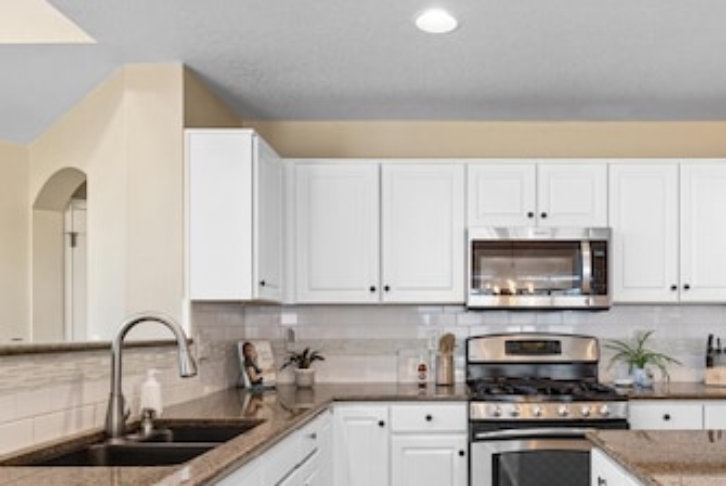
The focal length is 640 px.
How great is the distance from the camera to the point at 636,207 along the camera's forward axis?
3385 millimetres

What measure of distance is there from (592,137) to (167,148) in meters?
2.34

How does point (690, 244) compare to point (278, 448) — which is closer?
point (278, 448)

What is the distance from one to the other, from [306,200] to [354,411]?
119 cm

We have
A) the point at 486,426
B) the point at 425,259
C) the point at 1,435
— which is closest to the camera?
the point at 1,435

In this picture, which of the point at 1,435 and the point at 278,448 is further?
the point at 278,448

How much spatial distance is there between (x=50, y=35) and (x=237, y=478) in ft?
7.17

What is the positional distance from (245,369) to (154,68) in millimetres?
1542

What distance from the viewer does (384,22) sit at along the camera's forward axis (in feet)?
8.77

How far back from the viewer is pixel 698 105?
3.43m

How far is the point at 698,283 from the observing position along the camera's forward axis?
3287 millimetres

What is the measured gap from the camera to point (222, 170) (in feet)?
10.5

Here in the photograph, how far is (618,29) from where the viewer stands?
8.57 feet

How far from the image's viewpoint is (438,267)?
3500mm

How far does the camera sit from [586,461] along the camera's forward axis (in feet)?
9.35

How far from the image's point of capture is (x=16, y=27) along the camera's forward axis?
3.07 meters

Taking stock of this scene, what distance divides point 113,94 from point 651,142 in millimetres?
2910

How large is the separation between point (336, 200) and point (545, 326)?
1.39m

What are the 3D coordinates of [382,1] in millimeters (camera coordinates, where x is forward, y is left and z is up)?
(2503, -91, 882)

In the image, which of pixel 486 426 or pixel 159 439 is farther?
pixel 486 426

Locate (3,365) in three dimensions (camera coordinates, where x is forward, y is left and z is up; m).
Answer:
(1.92, 0.99, -0.35)

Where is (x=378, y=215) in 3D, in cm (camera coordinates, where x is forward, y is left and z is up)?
(357, -10, 14)

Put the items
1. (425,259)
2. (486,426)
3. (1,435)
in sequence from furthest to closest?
(425,259) → (486,426) → (1,435)
